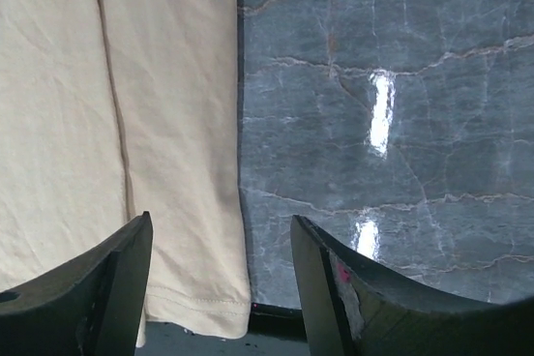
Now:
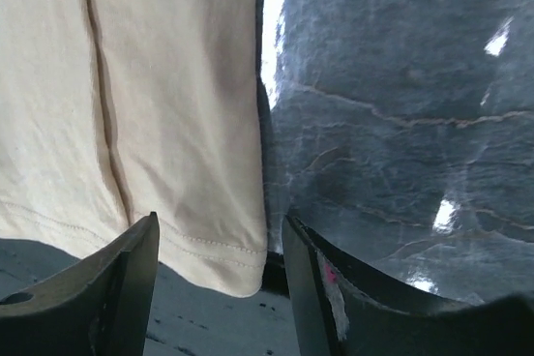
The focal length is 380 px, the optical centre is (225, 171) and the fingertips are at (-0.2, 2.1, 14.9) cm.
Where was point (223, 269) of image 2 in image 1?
[221, 319]
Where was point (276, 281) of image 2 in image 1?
[257, 325]
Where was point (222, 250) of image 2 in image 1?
[220, 305]
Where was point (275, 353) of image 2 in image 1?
out of view
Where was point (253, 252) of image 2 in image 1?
[242, 303]
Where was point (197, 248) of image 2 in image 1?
[202, 306]
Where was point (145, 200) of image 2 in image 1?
[158, 275]
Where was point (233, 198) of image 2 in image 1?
[226, 267]
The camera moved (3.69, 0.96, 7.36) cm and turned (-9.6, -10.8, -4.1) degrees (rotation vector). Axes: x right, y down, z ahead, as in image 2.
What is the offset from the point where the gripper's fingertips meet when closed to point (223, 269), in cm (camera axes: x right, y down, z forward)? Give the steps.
In image 1: (221, 319)
Lens distortion: small
Corrected for the turn = (221, 319) rotated by (9.6, 10.8, 4.1) degrees = (284, 253)
Parallax in x = 284 - 223 = 61 px
Pixels from centre = 284 - 225 = 59 px
Depth = (focal length * move right - pixels from centre * move ahead) / parallax = (380 * 3.69 - 59 * 7.36) / 61 = (1402.2 - 434.24) / 61 = 967.96 / 61 = 15.9 cm
Right of the camera = (x - centre x) * depth / focal length = (223 - 225) * 15.9 / 380 = -0.1 cm
Down from the camera = (y - centre y) * depth / focal length = (269 - 171) * 15.9 / 380 = 4.1 cm
Offset = (right, down, depth) - fingertips = (-0.1, 4.1, 15.9) - (-0.2, 2.1, 14.9) = (0.1, 2.0, 1.0) cm
Between the fingers? no
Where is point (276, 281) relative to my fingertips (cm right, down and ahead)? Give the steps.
In image 1: (257, 325)
Lens distortion: small
Corrected for the turn = (257, 325) rotated by (9.6, 10.8, 4.1) degrees = (319, 263)
Parallax in x = 319 - 276 = 43 px
Pixels from centre = 319 - 225 = 94 px
Depth = (focal length * move right - pixels from centre * move ahead) / parallax = (380 * 3.69 - 94 * 7.36) / 43 = (1402.2 - 691.84) / 43 = 710.36 / 43 = 16.5 cm
Right of the camera = (x - centre x) * depth / focal length = (276 - 225) * 16.5 / 380 = 2.2 cm
Down from the camera = (y - centre y) * depth / focal length = (281 - 171) * 16.5 / 380 = 4.8 cm
Offset = (right, down, depth) - fingertips = (2.2, 4.8, 16.5) - (-0.2, 2.1, 14.9) = (2.4, 2.7, 1.6) cm
Between the fingers? no
